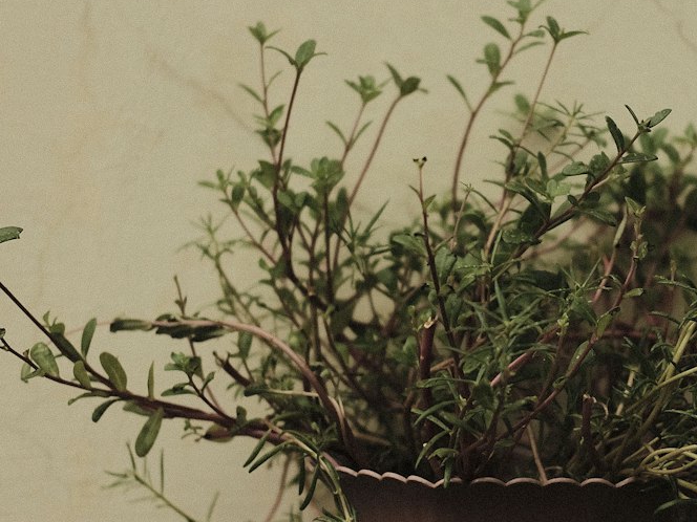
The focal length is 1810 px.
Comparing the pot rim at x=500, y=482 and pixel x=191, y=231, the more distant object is pixel x=191, y=231.
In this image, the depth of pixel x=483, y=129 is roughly 1076 mm.
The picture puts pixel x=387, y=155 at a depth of 1073 mm.
